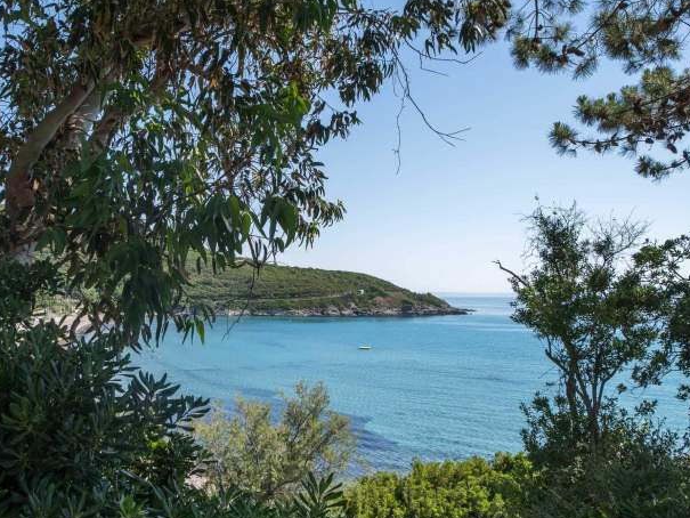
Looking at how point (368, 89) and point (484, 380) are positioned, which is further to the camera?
point (484, 380)

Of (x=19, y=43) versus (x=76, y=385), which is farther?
(x=19, y=43)

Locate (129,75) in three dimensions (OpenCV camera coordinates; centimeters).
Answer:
(-108, -91, 282)

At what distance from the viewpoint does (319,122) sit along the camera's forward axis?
154 inches

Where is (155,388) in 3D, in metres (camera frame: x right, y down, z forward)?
(-0.41, 0.28, 1.20)

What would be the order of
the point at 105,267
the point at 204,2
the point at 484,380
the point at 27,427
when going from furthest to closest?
the point at 484,380 → the point at 204,2 → the point at 105,267 → the point at 27,427

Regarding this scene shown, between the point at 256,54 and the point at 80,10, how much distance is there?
4.44 ft

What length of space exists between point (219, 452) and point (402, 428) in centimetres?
1461

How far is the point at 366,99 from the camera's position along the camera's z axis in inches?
162

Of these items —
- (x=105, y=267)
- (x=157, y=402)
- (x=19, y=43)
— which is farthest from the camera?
(x=19, y=43)

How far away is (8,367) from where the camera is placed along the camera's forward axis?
3.61 feet

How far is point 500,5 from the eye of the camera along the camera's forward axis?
384 centimetres

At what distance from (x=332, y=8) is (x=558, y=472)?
4.07 meters

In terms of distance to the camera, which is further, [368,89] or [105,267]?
[368,89]

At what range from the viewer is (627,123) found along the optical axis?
5.34 metres

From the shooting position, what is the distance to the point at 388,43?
4.00 metres

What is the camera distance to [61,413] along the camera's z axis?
1048 millimetres

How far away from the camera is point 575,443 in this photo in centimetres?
558

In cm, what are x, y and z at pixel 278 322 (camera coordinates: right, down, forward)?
(-673, 636, 5685)

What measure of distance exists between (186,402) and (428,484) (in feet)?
23.2

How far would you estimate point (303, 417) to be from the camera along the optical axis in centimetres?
965

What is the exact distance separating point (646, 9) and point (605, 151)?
3.90ft

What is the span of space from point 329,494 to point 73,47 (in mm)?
2816
